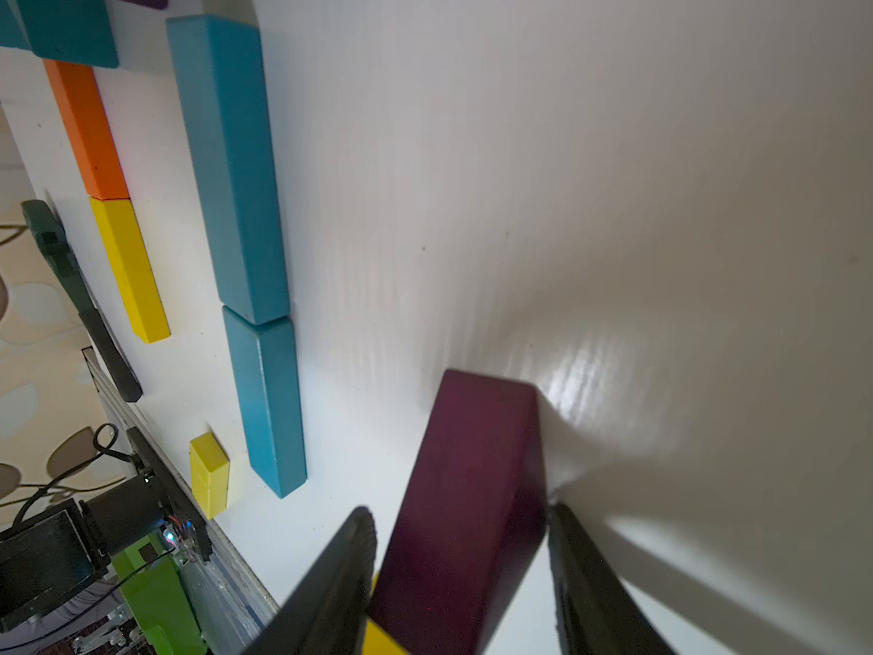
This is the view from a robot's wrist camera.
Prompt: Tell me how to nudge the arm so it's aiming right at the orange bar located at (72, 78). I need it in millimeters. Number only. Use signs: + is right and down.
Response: (-197, -107)

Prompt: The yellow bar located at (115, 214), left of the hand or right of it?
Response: left

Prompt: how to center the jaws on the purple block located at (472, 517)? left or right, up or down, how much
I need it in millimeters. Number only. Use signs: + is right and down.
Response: (+3, -14)

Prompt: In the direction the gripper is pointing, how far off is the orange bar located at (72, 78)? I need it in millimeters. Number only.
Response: 153

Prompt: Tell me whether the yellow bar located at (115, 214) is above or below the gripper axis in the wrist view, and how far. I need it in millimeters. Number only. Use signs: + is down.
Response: -44

